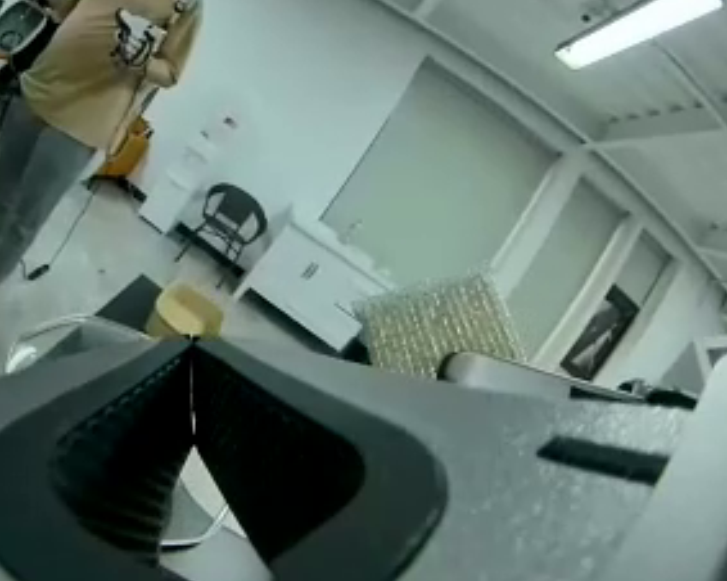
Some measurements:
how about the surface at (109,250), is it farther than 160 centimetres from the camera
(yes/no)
yes

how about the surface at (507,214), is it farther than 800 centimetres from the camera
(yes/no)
no

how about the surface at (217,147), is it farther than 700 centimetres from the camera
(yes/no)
no

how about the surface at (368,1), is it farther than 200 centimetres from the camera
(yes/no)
yes

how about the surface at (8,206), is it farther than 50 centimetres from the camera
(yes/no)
yes

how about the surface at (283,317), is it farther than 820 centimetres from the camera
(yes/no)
no

